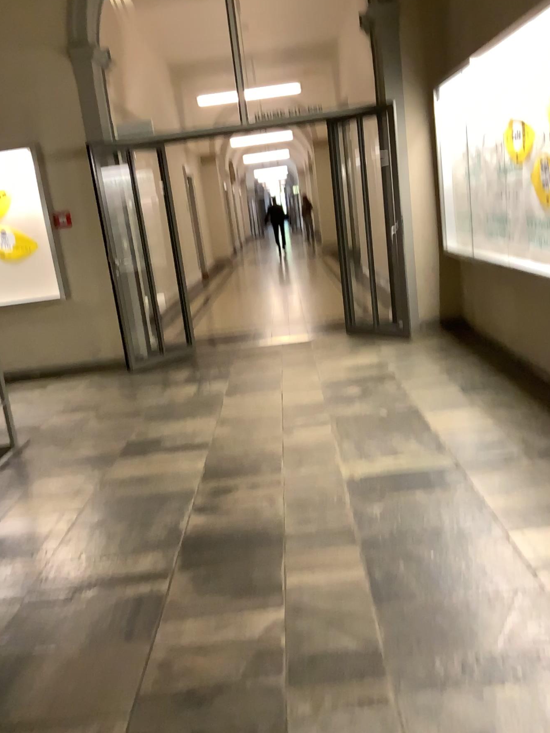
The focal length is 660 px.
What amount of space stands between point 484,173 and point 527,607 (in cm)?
346

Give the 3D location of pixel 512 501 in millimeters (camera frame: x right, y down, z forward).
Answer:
(1045, 598, 2939)

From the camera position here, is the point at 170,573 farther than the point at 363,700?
Yes

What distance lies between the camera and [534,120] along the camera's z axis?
3.99 meters

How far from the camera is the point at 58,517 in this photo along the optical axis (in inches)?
132

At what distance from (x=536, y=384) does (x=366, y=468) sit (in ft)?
5.34

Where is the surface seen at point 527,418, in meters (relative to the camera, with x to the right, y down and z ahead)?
(1.49, 0.31, 3.94)

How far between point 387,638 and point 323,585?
39 cm

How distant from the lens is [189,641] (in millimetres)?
2232

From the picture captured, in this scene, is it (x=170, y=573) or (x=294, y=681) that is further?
(x=170, y=573)

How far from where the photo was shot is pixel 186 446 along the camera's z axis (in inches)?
163

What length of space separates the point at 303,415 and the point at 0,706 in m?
2.71

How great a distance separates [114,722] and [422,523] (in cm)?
147

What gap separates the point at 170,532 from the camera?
3.03 metres

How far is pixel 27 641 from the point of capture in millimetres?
2348

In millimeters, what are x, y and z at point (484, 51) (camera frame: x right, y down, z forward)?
(1395, -2097, 4432)

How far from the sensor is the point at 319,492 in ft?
10.7

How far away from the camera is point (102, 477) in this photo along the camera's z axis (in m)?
3.81

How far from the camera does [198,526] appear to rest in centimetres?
305

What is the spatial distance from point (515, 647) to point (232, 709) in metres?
0.87
